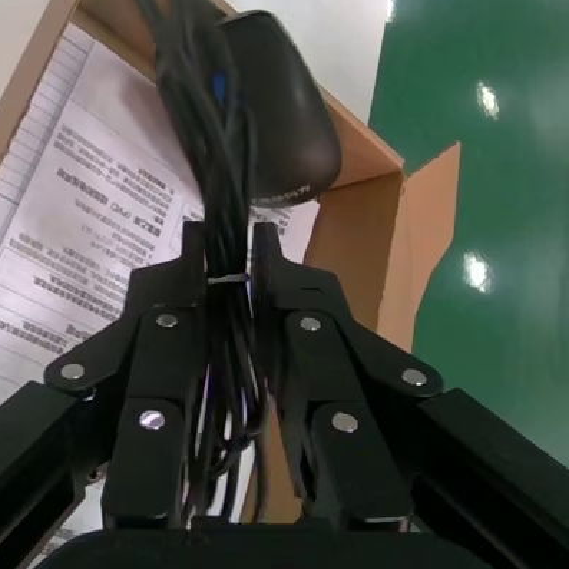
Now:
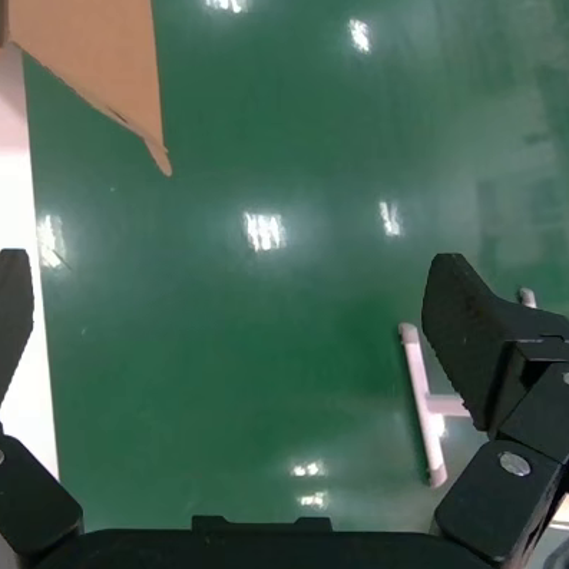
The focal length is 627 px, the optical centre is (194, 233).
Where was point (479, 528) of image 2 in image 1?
on the gripper
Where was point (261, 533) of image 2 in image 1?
on the gripper
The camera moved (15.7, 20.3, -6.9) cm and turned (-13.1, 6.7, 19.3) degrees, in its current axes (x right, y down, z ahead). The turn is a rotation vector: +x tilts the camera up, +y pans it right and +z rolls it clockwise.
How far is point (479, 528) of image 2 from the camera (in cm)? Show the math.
Same point in image 1: it moves with the camera, so can't triangulate
Estimated depth ≈ 7.3 cm
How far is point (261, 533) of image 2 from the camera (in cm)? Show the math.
Same point in image 1: it moves with the camera, so can't triangulate
Estimated depth ≈ 7.0 cm
